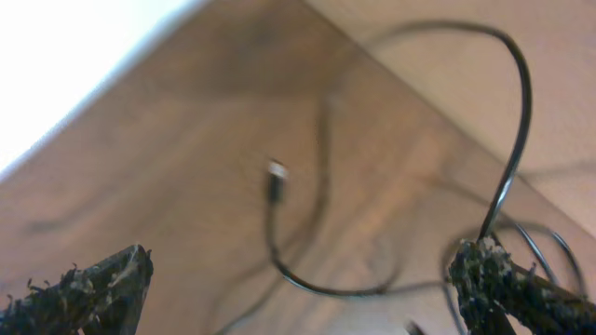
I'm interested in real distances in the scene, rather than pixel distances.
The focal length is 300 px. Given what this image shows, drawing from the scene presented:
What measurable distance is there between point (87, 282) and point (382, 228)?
0.280 meters

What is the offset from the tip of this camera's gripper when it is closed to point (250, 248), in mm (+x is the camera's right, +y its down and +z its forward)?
(-46, 50, 214)

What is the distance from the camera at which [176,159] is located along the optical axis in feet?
1.079

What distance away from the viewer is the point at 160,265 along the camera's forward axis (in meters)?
0.307

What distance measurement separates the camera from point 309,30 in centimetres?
35.8

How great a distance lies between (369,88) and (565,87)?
17.1 centimetres

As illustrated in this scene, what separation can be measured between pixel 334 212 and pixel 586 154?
21.6cm

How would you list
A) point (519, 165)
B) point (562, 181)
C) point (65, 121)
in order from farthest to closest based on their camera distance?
1. point (65, 121)
2. point (519, 165)
3. point (562, 181)

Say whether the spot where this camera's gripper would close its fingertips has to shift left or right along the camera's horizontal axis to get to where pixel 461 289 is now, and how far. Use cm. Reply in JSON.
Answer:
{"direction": "right", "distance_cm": 5.0}

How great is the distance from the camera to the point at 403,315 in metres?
0.293

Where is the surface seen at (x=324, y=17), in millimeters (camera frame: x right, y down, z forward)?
(35, -178, 360)

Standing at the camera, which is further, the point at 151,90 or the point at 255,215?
the point at 151,90

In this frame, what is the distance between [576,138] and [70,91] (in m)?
0.471

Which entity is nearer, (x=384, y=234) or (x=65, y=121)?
(x=384, y=234)

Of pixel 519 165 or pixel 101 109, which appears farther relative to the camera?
pixel 101 109

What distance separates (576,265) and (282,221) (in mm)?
297

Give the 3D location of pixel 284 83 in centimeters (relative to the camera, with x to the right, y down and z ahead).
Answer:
(-1.2, -9.4, 34.5)

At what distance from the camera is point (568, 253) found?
30.1 centimetres

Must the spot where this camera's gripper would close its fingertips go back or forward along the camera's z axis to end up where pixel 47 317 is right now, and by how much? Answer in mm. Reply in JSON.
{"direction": "back", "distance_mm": 36}

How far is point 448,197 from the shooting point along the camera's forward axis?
315 mm

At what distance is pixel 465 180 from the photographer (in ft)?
1.045

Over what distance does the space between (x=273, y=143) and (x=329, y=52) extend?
12.7 cm

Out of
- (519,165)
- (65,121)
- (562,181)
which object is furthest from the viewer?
(65,121)

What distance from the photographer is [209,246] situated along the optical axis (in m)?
0.310

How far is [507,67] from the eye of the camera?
0.768 feet

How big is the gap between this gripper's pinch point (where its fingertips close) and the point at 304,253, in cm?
21.9

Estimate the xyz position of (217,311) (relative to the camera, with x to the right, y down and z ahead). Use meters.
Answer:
(-0.077, 0.144, 0.297)
